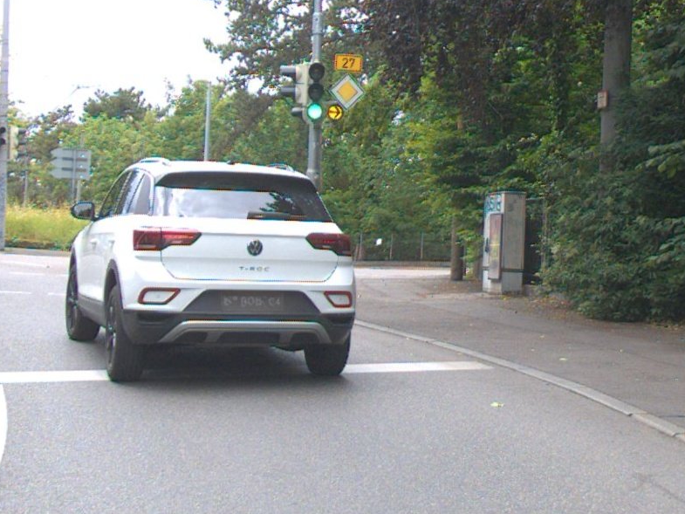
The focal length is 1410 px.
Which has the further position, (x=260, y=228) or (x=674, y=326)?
(x=674, y=326)

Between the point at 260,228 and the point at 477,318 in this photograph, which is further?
the point at 477,318

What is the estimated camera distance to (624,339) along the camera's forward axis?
529 inches

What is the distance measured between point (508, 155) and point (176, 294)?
40.4 ft

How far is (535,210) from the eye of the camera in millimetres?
19912

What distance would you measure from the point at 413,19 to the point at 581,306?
4114 millimetres

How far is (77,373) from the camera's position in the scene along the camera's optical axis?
35.7 feet

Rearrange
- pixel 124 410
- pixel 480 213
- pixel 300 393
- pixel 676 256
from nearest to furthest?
pixel 124 410 < pixel 300 393 < pixel 676 256 < pixel 480 213

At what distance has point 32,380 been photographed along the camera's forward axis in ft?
35.0

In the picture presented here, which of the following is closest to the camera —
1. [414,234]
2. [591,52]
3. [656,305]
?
[656,305]

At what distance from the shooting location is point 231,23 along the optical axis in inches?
2547

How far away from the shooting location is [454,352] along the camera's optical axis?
12.7 metres

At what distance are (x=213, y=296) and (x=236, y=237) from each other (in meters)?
0.40

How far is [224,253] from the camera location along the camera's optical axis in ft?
31.2

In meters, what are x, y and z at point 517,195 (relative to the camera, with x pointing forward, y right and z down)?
(19.50, 2.44, -0.81)

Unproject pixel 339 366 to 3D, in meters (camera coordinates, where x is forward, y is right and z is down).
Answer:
(10.48, -0.02, 0.76)

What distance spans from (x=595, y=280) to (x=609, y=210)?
2.53 ft

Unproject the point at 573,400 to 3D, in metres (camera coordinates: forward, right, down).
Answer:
(9.75, 1.60, 0.95)

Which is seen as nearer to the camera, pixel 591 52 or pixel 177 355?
pixel 177 355

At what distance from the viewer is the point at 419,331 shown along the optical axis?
47.8 ft

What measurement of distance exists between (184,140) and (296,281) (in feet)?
236

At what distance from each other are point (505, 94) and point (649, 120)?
6526mm

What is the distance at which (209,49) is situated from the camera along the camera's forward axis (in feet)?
194
